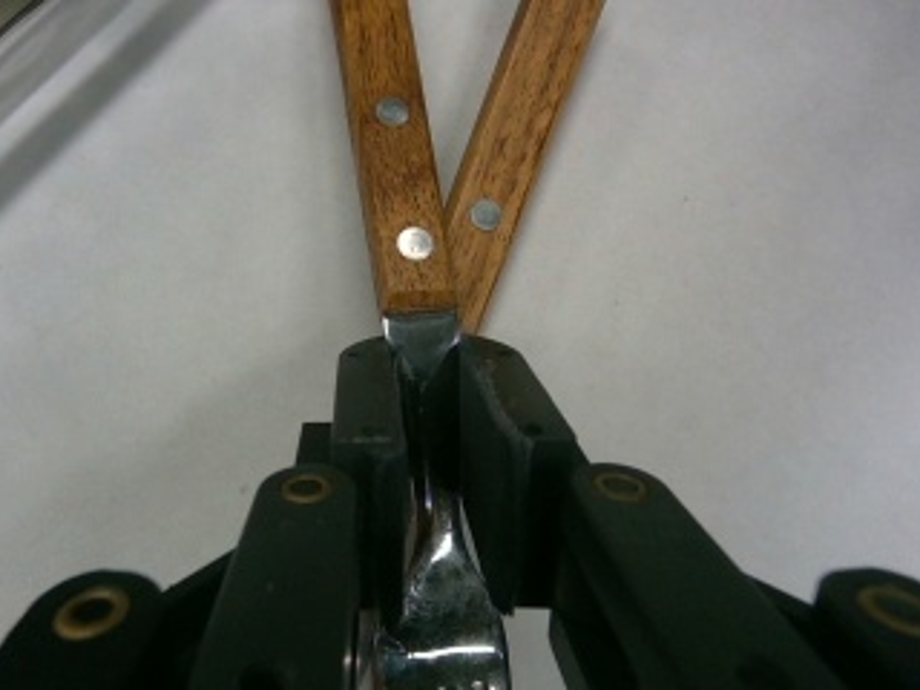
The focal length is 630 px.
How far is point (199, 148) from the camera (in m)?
0.13
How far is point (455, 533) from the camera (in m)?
0.09
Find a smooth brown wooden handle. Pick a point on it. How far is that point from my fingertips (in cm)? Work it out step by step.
Where the fingertips would meet: at (426, 387), depth ~ 11.4 cm
Smooth brown wooden handle: at (392, 145), depth ~ 9.5 cm
Ahead = object depth - fingertip depth = 9.5 - 11.4 = -1.9 cm
Right of the fingertips ~ -0.7 cm
Down from the fingertips ~ -3.8 cm
Total distance = sqrt(ahead**2 + right**2 + down**2) = sqrt((-1.9)**2 + (-0.7)**2 + (-3.8)**2) = 4.3 cm
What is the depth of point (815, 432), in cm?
12.3
